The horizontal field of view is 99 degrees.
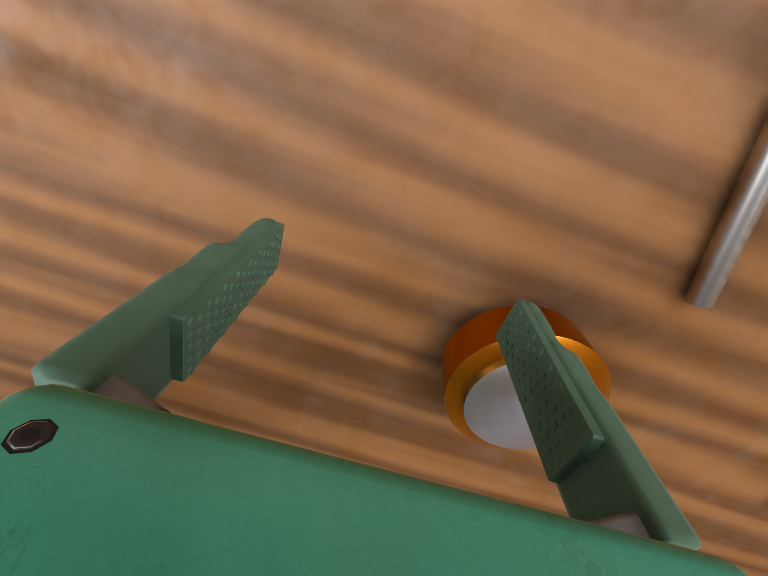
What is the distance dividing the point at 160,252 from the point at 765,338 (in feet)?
1.55

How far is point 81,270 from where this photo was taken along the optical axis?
26.8cm

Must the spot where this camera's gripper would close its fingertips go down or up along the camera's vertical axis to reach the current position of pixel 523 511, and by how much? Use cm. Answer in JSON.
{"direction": "down", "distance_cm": 3.4}

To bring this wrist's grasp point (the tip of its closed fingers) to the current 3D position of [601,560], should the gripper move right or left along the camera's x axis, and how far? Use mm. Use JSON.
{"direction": "right", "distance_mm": 24}

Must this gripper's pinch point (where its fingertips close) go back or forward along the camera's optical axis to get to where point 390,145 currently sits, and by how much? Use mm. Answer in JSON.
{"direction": "forward", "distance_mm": 61}

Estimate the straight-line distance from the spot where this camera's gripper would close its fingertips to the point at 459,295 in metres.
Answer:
0.12

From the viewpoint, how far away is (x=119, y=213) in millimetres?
241

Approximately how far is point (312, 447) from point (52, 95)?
356 millimetres

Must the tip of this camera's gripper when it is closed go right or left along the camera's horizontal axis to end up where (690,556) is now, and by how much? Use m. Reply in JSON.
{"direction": "right", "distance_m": 0.041}

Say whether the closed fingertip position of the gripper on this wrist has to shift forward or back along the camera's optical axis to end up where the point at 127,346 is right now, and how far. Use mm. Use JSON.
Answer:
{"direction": "back", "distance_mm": 82}

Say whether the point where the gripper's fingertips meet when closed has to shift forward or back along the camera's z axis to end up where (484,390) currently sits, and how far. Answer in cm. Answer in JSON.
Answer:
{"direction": "forward", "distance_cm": 7.7}

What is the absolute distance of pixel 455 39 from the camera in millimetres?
179

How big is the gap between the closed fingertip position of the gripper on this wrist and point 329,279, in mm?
120

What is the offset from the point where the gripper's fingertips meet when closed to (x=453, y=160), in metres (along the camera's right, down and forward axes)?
(0.038, -0.079, 0.062)

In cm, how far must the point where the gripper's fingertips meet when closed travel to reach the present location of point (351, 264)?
10.8

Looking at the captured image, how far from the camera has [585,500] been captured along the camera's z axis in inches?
3.37

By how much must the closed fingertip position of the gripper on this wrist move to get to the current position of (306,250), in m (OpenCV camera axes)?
(-0.064, -0.026, 0.099)

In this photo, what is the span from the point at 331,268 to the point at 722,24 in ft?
0.85

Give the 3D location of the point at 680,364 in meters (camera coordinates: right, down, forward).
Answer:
(0.245, 0.063, 0.272)

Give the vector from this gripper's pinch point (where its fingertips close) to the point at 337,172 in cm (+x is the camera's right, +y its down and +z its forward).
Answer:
(-3.6, -7.4, 7.1)
